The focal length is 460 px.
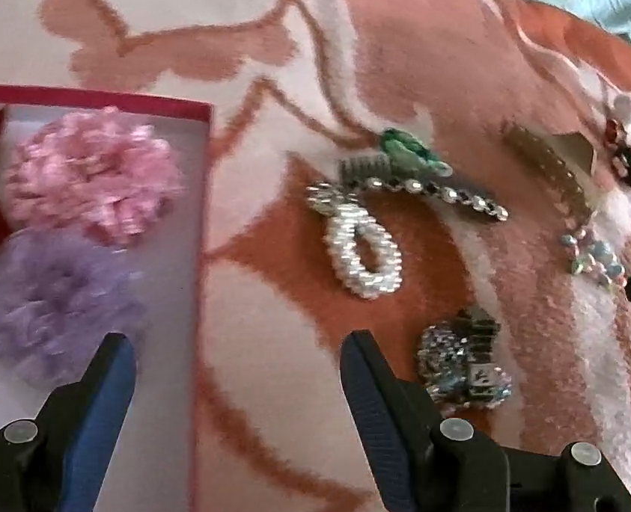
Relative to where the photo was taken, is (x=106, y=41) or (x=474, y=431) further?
(x=106, y=41)

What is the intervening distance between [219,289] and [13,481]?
7.28 inches

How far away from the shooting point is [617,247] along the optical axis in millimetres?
345

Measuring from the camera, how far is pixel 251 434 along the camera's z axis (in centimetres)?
20.2

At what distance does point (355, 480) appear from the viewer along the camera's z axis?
204mm

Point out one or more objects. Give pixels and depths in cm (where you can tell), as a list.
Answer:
- pearl ring clip [363, 245]
- purple flower scrunchie [58, 295]: 18.1 cm
- sparkly clip [464, 365]: 25.9 cm
- pink flower scrunchie [93, 175]: 21.4 cm

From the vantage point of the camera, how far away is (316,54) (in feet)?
1.291

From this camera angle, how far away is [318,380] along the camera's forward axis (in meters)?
0.231

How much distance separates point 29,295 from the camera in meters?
0.181

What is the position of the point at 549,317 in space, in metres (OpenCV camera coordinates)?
(0.163, 0.044, 0.290)

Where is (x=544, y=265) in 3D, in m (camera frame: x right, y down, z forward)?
(0.173, 0.009, 0.318)

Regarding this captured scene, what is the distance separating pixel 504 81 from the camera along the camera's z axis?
1.434 feet

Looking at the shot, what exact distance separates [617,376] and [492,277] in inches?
4.65

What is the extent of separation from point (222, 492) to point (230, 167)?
197 mm

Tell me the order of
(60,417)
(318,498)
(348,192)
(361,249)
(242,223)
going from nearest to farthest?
1. (60,417)
2. (318,498)
3. (242,223)
4. (361,249)
5. (348,192)

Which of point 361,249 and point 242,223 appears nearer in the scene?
point 242,223

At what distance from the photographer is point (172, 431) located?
186 millimetres

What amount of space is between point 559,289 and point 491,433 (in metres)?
0.125
